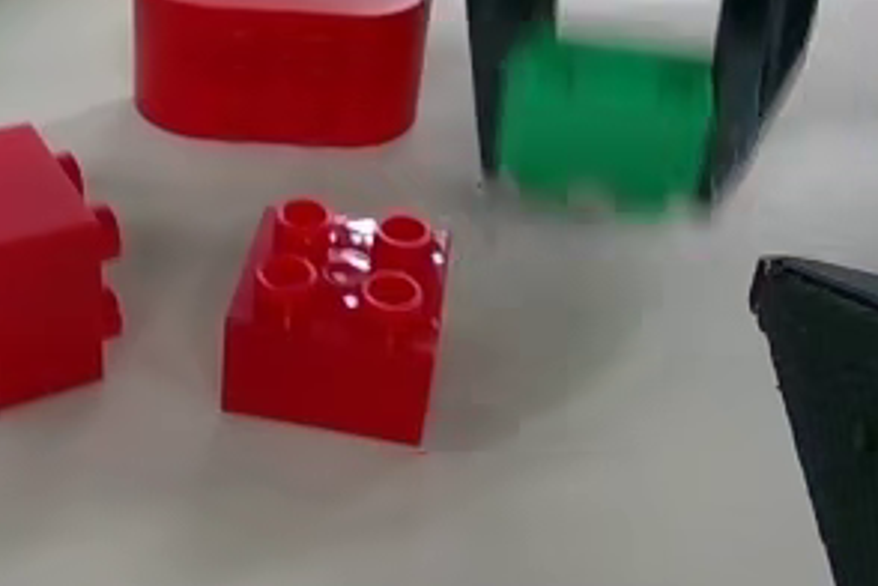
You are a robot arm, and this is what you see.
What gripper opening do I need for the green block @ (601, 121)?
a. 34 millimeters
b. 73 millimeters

a

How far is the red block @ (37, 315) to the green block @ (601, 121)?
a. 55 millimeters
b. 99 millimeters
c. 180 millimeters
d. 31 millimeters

b

